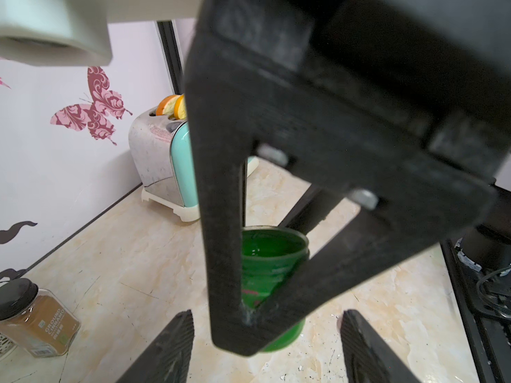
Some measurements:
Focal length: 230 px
What lateral offset separates the brown spice jar seen at (37, 318) from the gripper's fingertips? Answer in inches. Left by 10.7 inches.
Measured only along the gripper's pointing direction, how far away from the fingertips is the brown spice jar seen at (37, 318)? Answer in inches. 4.8 inches.
